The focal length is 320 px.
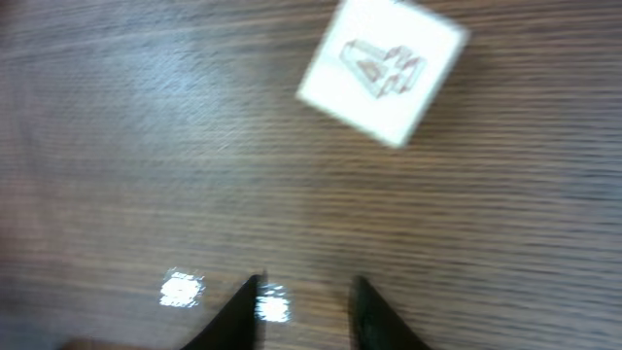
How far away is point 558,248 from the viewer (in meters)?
0.102

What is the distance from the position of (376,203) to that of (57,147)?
0.139 metres

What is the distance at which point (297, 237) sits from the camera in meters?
0.120

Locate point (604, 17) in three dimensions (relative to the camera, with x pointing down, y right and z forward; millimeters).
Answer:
(-45, 85, 90)

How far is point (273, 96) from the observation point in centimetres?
11.3

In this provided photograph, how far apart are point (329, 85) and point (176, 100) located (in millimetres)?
71

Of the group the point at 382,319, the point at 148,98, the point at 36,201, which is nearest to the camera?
the point at 382,319

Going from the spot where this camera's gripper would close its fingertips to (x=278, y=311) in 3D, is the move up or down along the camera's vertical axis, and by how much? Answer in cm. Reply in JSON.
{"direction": "down", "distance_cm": 2.1}

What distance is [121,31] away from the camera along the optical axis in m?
0.122

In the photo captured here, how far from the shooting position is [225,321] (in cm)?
6.5

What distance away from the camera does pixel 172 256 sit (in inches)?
5.28

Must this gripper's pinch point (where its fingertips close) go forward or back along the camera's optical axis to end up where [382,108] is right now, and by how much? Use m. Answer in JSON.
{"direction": "back", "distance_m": 0.018}

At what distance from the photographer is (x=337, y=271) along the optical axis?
0.391 feet

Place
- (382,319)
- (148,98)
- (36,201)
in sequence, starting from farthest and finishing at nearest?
(36,201) > (148,98) > (382,319)

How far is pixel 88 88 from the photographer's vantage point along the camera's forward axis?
0.425ft

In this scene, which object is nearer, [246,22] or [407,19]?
[407,19]

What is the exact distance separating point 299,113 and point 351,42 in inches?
1.58

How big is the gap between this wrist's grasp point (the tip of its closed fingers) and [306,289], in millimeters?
30

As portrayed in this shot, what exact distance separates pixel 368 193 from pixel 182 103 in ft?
0.258

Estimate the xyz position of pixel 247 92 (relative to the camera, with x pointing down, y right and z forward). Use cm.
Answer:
(-3.0, -2.2, 11.5)

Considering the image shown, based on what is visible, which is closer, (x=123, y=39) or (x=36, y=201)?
(x=123, y=39)

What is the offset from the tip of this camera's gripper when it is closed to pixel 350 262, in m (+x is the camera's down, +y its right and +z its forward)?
(-0.002, 0.016, 0.023)

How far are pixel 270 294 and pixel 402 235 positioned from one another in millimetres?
58

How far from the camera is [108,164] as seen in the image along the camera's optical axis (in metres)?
0.133

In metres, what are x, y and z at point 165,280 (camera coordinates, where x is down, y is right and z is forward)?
(0.046, -0.062, 0.137)

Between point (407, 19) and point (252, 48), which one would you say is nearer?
point (407, 19)

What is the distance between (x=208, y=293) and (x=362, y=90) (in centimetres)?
10.6
